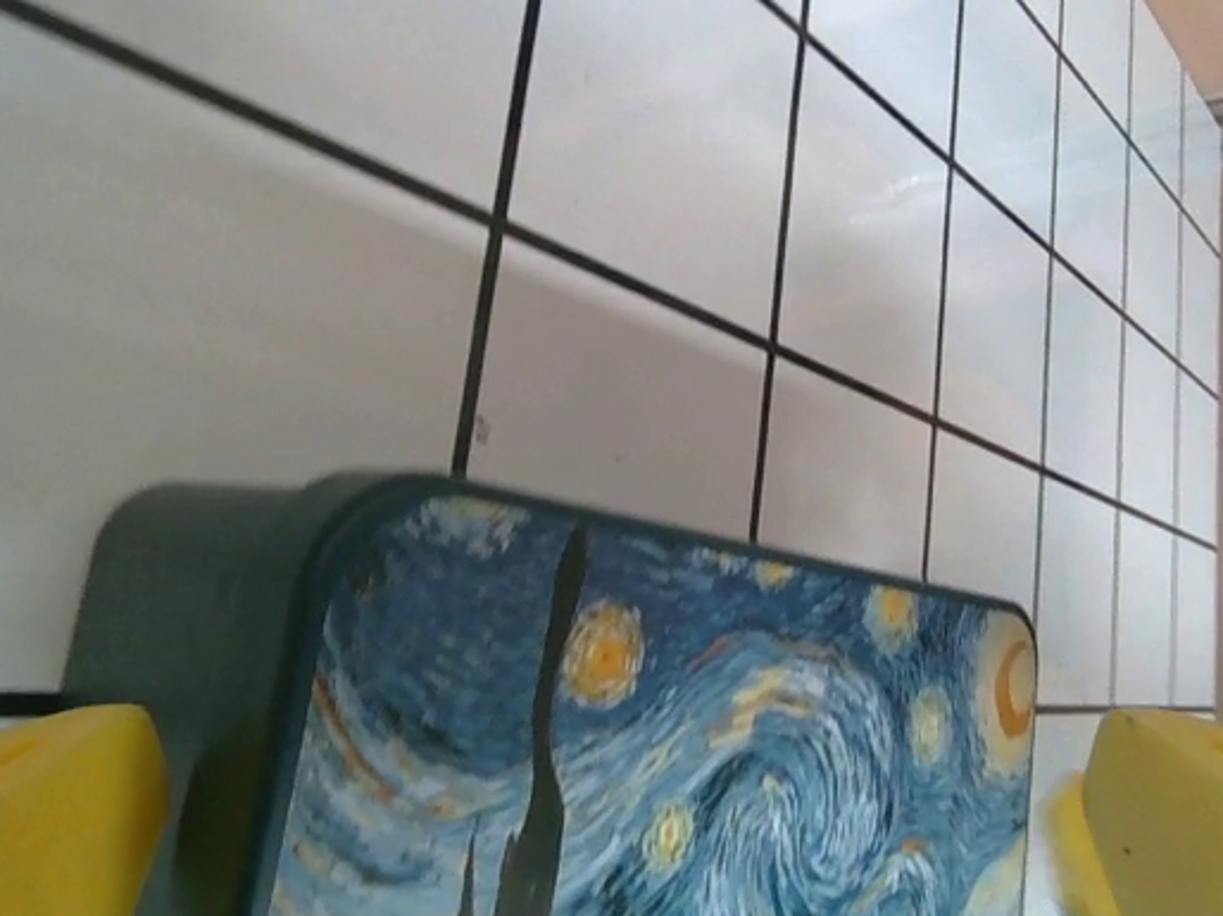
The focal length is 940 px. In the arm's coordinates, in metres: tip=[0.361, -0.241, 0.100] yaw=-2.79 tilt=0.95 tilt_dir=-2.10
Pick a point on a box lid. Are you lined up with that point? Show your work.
Box lid: at (643, 786)
Going straight down, the gripper lands at: (523, 726)
Gap right in the image ≈ 0.020 m
Gap up in the image ≈ -0.010 m
Image right, in the arm's axes = (cos(yaw), sin(yaw)) = (cos(-2.79), sin(-2.79)) = (-0.939, -0.344)
Image up, in the arm's axes = (-sin(yaw), cos(yaw)) = (0.344, -0.939)
Move = gap right * image right + gap up * image up = 0.020 * (-0.939, -0.344) + (-0.010) * (0.344, -0.939) = (-0.022, 0.003) m
Goal = tip + move = (0.361, -0.241) + (-0.022, 0.003) = (0.339, -0.238) m
Distance to move = sqrt((-0.022)^2 + 0.003^2) = 0.022 m
Lined up (within 0.02 m)? 0.022 >= 0.02, so no
